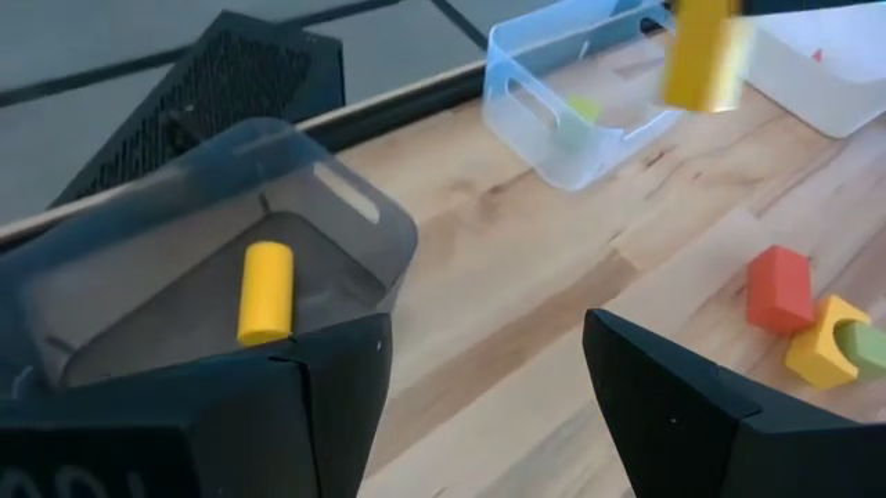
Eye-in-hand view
### In the photo, does the yellow cylinder appear to the left of the hand?
yes

### what's the forward distance to the yellow cylinder from the fingertips along the gripper's pointing direction
A rough figure will do.
about 151 mm

